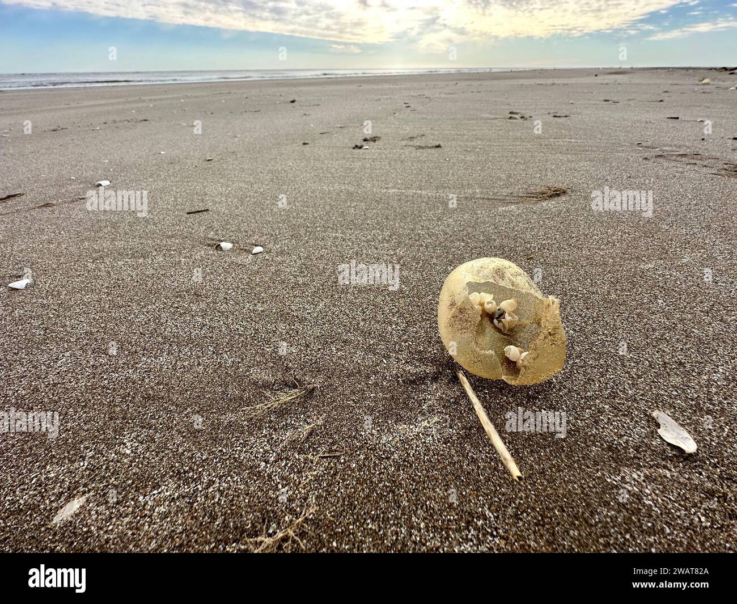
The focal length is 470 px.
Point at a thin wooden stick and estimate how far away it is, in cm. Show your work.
Position in the image: (490, 430)
Endpoints: (457, 371), (518, 480)
Span in pixels = √((518 - 457)² + (480 - 371)²) = 125 px
Real span ≈ 6.3 cm
Distance from the camera = focal length × real span / span in pixels = 470 × 6.3 / 125 = 23.7 cm
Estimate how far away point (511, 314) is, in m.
0.27
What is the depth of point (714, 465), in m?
0.22
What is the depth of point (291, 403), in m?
0.26
